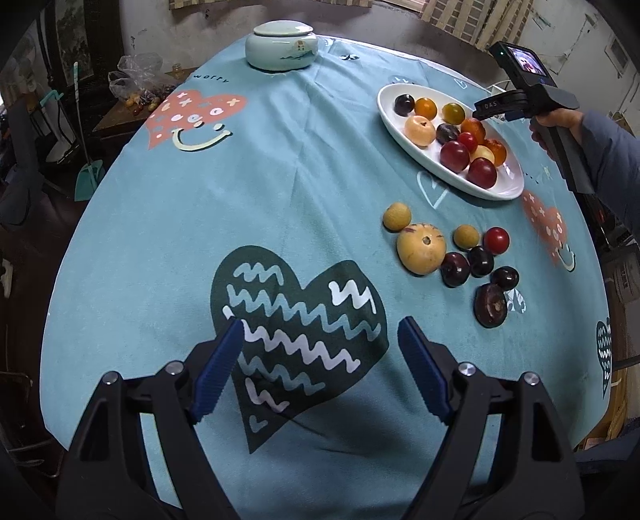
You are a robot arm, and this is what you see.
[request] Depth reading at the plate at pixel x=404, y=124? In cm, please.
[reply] 27.1 cm.
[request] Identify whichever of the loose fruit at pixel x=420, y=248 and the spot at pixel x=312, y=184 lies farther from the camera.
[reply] The spot at pixel x=312, y=184.
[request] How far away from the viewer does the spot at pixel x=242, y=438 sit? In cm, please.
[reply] 13.1 cm.
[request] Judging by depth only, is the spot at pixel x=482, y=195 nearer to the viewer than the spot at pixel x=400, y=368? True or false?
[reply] False.
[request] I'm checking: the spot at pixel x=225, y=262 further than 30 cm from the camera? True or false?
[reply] False.
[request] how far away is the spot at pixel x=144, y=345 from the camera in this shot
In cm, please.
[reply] 14.6 cm.
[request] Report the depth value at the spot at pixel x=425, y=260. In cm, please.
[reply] 18.8 cm.
